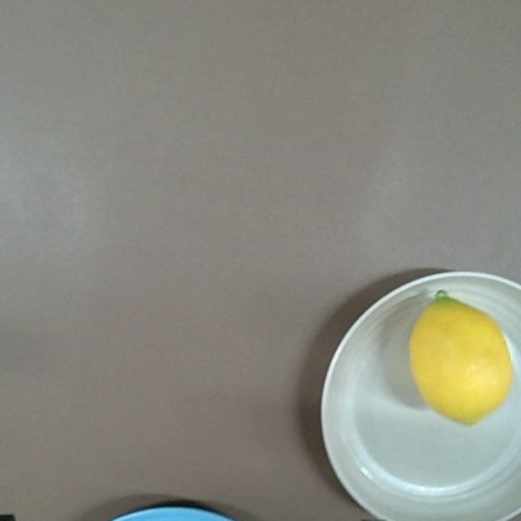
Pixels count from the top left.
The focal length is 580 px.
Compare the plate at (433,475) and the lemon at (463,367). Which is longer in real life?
The plate
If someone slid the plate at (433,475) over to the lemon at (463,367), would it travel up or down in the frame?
Up
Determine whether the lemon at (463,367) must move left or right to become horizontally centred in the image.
Left
